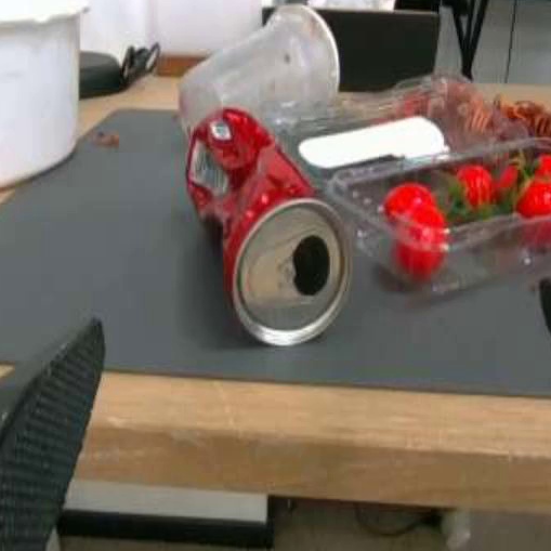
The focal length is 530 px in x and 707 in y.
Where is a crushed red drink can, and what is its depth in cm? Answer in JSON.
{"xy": [284, 239], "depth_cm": 22.1}
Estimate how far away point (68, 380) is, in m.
0.100
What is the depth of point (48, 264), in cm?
29.1
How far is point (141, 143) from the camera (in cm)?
48.6
